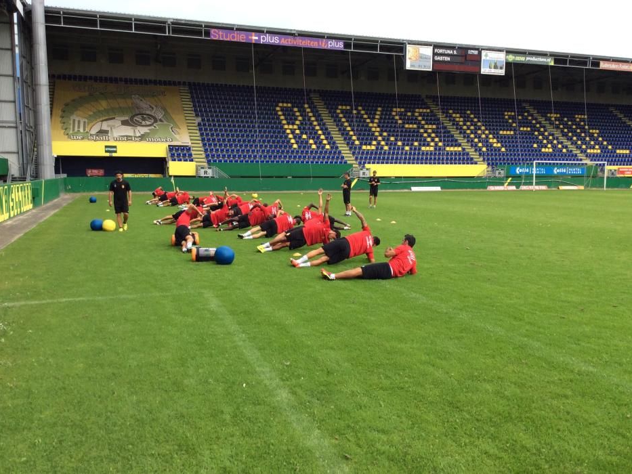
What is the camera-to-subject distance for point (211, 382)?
14.6 ft

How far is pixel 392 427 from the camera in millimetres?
3713

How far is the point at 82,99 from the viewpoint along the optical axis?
39.4 meters

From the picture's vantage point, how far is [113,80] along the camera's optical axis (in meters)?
41.2

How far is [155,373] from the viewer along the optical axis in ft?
15.3

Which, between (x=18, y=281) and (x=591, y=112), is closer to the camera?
(x=18, y=281)

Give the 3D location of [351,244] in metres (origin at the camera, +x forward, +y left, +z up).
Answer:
(9.30, -0.67, -0.13)

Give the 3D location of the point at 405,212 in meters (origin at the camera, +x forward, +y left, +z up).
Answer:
(21.13, -3.80, 1.02)

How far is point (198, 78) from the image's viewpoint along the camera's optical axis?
44.1 m

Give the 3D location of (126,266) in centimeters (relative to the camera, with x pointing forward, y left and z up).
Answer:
(947, 362, -56)

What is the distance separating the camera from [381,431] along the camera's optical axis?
3.66 metres

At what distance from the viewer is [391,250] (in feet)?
29.0

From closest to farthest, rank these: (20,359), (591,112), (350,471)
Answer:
(350,471) < (20,359) < (591,112)

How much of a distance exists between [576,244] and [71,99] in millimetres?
38738

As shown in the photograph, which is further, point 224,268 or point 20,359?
point 224,268

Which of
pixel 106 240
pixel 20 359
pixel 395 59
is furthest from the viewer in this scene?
pixel 395 59

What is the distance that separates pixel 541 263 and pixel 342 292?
16.1 feet

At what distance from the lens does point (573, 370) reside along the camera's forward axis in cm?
475

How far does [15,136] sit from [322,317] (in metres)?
28.0

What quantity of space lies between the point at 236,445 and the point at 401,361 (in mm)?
2033

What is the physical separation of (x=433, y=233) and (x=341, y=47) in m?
27.3

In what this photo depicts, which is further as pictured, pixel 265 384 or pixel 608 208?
pixel 608 208

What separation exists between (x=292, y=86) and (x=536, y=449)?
1816 inches
